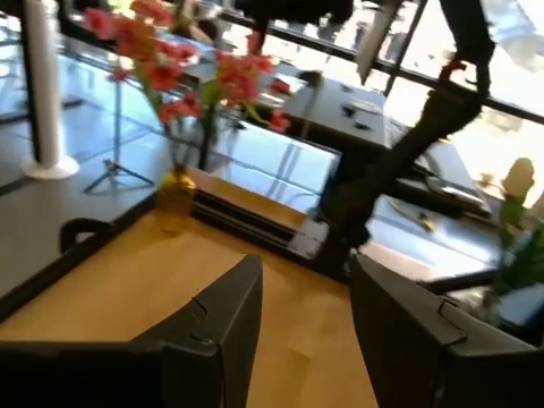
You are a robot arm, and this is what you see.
Comparing the spot at (243, 235) with the spot at (93, 124), the nearer to the camera is the spot at (243, 235).
Measured in 3D, the distance from the spot at (93, 124) to the spot at (309, 315) is 8.8 ft.
From where the picture was taken, the spot at (509, 71) is about 9.9 ft away.
The camera is separated from the spot at (309, 315) by 2.0 ft.
The distance between the lens and the spot at (50, 196) is 6.4 ft.
